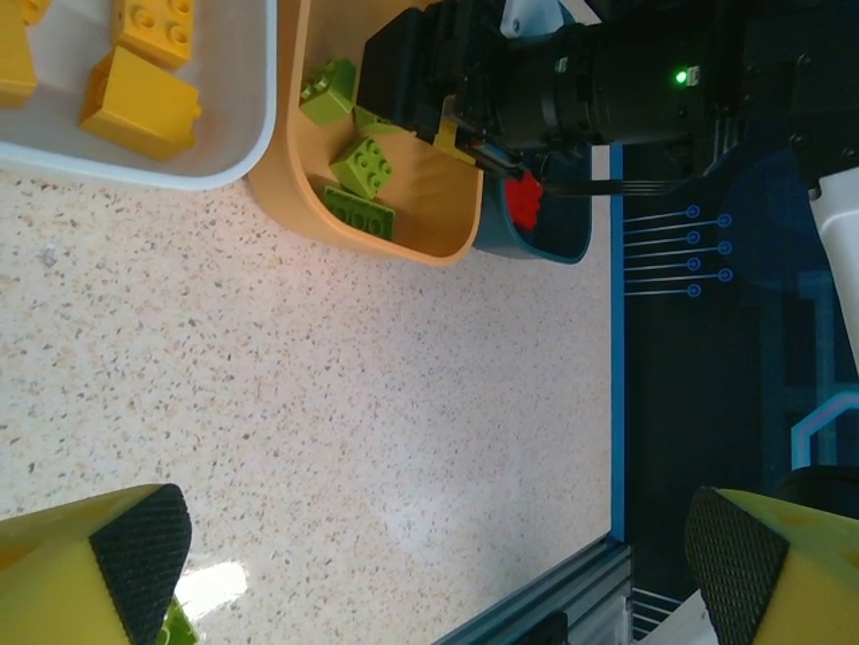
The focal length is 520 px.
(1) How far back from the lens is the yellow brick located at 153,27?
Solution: Roughly 25.0cm
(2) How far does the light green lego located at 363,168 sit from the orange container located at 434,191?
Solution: Roughly 7.1cm
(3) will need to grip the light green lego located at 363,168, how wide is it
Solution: Roughly 3.5cm
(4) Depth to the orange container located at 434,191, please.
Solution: Roughly 40.2cm
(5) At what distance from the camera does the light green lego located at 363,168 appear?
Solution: Roughly 34.9cm
